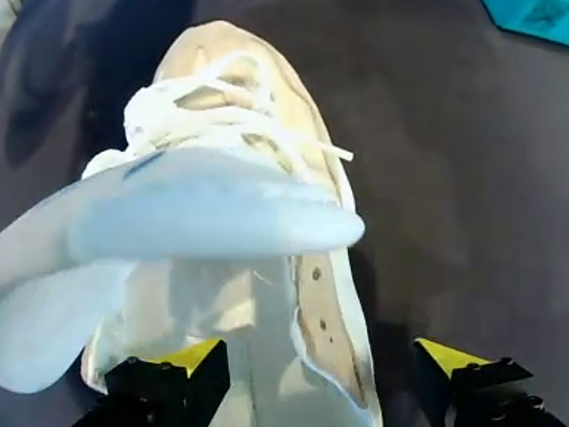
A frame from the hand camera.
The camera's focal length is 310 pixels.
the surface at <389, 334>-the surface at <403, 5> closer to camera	the surface at <389, 334>
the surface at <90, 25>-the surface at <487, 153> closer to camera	the surface at <487, 153>
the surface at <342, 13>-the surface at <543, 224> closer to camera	the surface at <543, 224>
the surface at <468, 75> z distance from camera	19.3 cm
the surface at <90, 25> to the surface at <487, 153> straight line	40.2 cm
